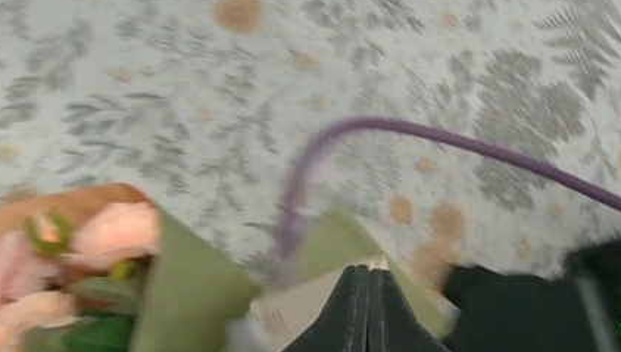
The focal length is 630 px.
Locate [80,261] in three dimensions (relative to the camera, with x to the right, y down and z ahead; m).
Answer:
(-0.129, 0.049, 0.372)

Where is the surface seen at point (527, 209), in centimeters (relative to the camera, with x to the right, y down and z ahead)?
(18.1, 2.8, 50.9)

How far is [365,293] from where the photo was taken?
122 mm

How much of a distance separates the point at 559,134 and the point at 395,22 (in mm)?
175

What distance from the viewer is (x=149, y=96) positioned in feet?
1.630

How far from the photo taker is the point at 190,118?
495mm

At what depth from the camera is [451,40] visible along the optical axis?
0.556m

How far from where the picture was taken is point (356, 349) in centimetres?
9.4

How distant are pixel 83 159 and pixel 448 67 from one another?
30.3 cm

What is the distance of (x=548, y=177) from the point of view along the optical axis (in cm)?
49.4

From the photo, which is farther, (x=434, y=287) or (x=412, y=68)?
(x=412, y=68)

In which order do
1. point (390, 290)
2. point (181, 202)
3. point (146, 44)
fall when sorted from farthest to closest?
point (146, 44)
point (181, 202)
point (390, 290)

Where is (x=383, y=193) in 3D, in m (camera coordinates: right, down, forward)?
(0.058, 0.014, 0.495)

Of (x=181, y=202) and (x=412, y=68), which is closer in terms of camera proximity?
(x=181, y=202)

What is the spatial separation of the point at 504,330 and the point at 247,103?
0.312 metres

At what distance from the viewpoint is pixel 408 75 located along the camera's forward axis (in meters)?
0.536

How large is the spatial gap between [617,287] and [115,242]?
271mm

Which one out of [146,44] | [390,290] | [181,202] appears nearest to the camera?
[390,290]

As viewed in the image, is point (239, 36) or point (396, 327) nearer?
point (396, 327)

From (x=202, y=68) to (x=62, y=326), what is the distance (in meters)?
0.231

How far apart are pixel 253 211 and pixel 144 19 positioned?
0.178m

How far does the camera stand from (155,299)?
1.192 ft

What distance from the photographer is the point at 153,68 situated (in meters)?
0.505
